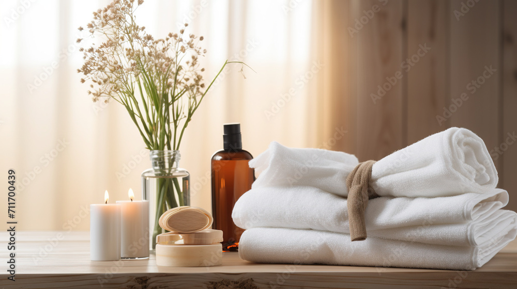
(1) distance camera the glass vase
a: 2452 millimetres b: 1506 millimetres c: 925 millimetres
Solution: c: 925 millimetres
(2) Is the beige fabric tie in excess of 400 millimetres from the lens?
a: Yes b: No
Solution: a: Yes
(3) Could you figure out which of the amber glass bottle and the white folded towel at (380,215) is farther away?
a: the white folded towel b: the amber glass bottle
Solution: b: the amber glass bottle
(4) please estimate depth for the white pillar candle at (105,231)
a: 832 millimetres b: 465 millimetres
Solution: a: 832 millimetres
